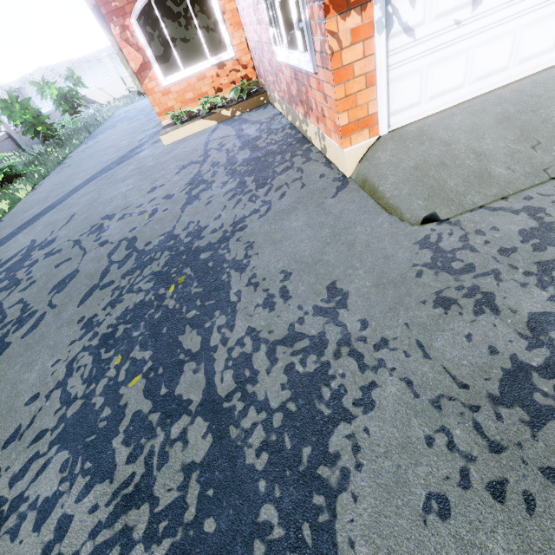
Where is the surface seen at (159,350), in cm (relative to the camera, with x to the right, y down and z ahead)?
(-100, 62, 235)

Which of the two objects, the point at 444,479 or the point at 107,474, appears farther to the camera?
the point at 107,474

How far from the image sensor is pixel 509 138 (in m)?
2.62

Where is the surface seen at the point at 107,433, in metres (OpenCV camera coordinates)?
(-1.20, 1.10, 1.96)

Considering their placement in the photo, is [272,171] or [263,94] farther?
[263,94]

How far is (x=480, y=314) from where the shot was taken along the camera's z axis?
175 cm

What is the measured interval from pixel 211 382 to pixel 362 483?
1119mm

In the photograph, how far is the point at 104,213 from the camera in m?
5.04

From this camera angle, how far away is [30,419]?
2256 millimetres

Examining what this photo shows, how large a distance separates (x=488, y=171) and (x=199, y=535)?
342 centimetres

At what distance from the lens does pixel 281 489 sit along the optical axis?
4.71 ft

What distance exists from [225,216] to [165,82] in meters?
5.88

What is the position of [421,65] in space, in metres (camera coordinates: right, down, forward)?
(1.47, -2.17, 2.84)

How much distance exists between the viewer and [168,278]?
9.95ft

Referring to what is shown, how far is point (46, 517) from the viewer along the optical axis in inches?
66.6

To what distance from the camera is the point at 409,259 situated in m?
2.21

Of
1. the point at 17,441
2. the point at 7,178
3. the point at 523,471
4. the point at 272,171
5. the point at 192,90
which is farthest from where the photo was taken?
the point at 7,178

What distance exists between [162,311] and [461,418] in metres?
2.44

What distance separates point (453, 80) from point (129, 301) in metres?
4.22

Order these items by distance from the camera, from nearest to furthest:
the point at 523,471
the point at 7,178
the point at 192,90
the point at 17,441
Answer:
the point at 523,471 → the point at 17,441 → the point at 192,90 → the point at 7,178

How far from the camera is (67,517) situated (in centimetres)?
166

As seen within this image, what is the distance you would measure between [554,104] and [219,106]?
22.3 ft

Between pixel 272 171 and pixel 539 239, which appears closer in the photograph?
pixel 539 239
